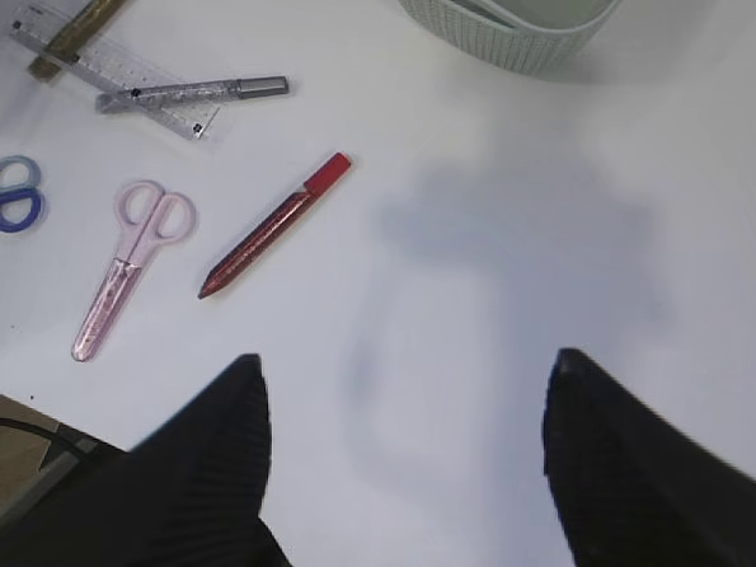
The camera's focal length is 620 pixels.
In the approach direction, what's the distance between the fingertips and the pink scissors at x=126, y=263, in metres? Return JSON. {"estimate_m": 0.274}
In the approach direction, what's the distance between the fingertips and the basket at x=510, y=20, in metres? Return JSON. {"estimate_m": 0.253}
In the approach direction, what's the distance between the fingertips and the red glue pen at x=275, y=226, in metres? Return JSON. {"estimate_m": 0.274}
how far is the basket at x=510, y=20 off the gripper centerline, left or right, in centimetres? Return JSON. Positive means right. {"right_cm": 6.2}
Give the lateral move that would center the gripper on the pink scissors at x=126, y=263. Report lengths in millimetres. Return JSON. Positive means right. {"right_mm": -178}
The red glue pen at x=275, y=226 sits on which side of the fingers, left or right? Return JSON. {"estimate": "left"}
